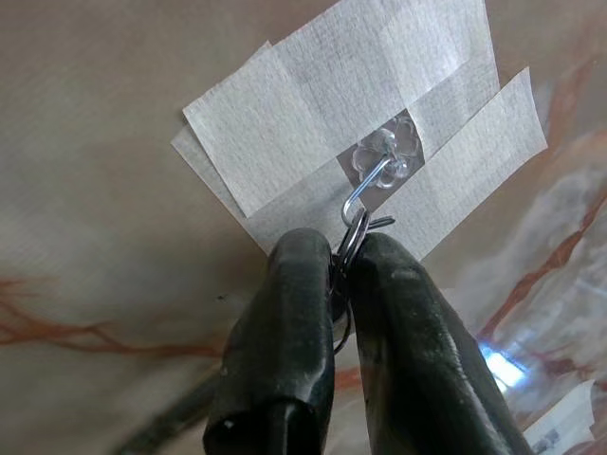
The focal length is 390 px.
<question>Please tell me the depth of pixel <453, 327> as seen from the camera.
[A] 5.2 in
[B] 2.5 in</question>
<answer>B</answer>
<question>Find the depth of pixel <363, 257>.
[A] 6.6 in
[B] 4.1 in</question>
<answer>B</answer>
<question>Under 8.4 in from the camera, pixel <188, 222>?
[A] Yes
[B] No</question>
<answer>A</answer>
